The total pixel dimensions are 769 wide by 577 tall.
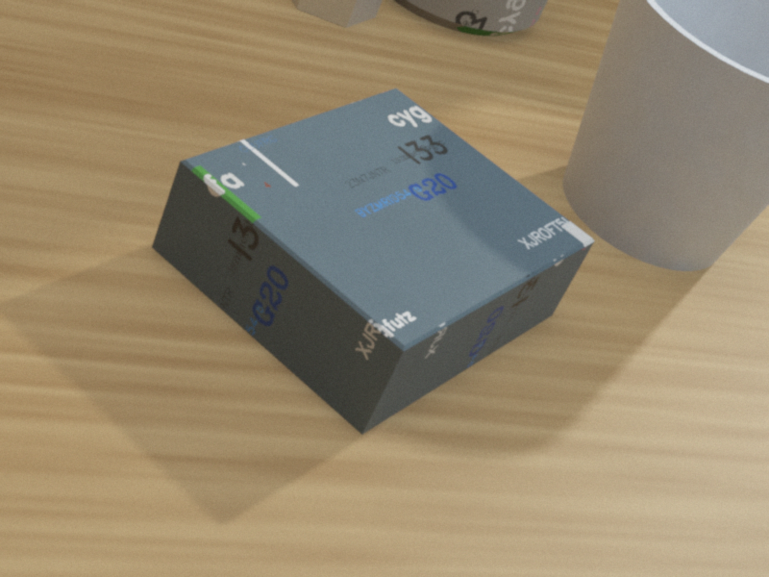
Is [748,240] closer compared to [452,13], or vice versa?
[748,240]

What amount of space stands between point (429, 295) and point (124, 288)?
7.6 cm

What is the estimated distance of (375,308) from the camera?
32.8cm

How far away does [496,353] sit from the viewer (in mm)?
382

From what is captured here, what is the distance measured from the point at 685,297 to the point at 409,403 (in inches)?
4.97

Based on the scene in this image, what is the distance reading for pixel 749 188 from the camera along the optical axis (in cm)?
42.2

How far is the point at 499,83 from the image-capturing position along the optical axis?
50.4 centimetres

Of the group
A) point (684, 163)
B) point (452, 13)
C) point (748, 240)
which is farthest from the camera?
point (452, 13)

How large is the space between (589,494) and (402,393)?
5.5 centimetres

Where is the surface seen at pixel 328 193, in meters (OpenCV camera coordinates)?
(-0.014, -0.024, 0.357)

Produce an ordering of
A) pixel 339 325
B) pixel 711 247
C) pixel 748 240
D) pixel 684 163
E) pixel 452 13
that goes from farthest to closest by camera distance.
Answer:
pixel 452 13 > pixel 748 240 > pixel 711 247 > pixel 684 163 > pixel 339 325

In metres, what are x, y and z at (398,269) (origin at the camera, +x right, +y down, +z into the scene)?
(0.003, -0.005, 0.343)

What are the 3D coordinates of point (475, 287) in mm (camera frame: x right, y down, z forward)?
(23, 0, 349)

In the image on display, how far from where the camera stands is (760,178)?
16.52 inches

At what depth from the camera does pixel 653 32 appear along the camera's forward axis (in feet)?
1.328

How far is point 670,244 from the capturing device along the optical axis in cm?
43.9

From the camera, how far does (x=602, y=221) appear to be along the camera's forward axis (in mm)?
444

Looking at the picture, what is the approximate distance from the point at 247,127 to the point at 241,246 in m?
0.090

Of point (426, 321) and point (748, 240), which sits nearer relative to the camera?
point (426, 321)

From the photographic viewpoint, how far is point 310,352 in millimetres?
339

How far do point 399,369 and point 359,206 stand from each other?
0.051m

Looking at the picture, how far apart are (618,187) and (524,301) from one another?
0.080 metres

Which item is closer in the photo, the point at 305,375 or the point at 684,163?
the point at 305,375
